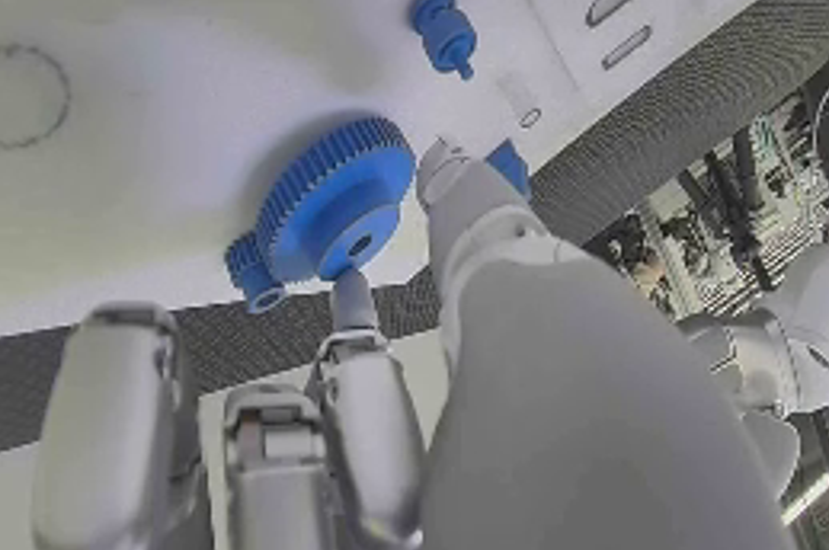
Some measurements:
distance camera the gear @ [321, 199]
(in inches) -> The distance between the lens and the gear @ [321, 199] is 5.4 inches.
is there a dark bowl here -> No
